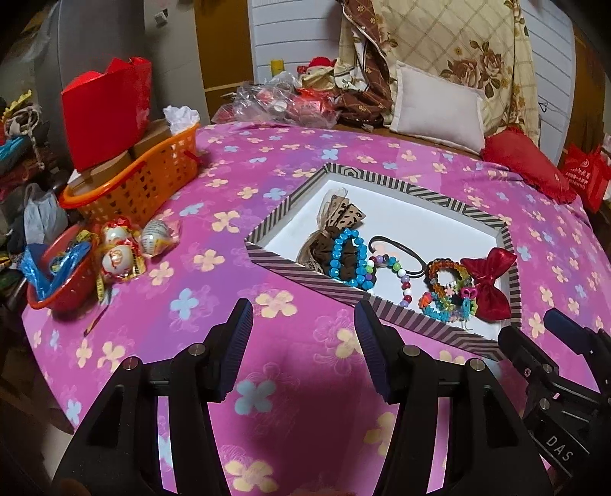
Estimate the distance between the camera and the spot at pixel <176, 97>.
44.0 in
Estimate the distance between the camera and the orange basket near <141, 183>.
12.9 in
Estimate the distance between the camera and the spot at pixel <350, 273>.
9.6 in
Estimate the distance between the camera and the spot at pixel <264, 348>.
8.4 in
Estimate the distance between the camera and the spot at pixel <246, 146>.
22.4 in
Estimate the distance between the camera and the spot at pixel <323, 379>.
7.4 in
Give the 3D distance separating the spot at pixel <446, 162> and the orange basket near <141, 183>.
26.3 in
